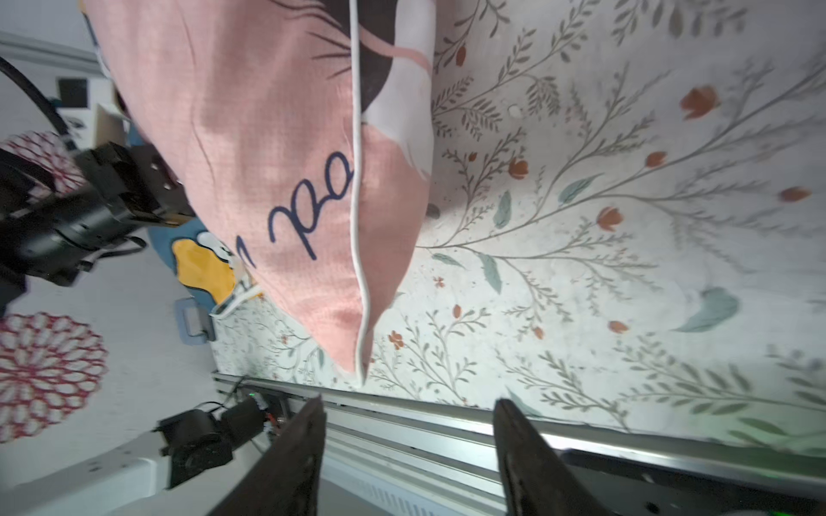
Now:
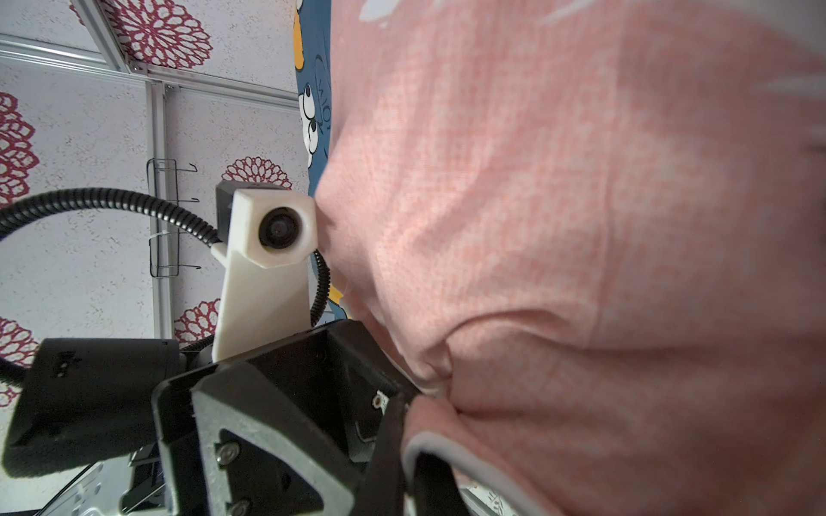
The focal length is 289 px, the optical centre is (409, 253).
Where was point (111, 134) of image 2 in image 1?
out of view
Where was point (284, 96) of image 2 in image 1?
[70, 53]
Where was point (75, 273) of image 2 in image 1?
out of view
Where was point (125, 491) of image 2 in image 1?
out of view
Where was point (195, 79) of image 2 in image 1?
out of view
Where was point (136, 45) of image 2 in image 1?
out of view
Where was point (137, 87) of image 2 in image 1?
out of view
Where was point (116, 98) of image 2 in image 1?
out of view
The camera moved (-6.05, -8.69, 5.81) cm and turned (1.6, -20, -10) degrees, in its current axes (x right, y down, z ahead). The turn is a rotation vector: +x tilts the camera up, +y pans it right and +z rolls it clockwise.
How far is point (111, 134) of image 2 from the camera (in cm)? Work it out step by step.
In image 1: out of view, so can't triangulate
Depth ~ 61.5 cm
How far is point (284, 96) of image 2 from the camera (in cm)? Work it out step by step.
In image 1: (70, 53)
Lens distortion: small, but non-square pixels can throw off triangulation
Depth ~ 78.6 cm
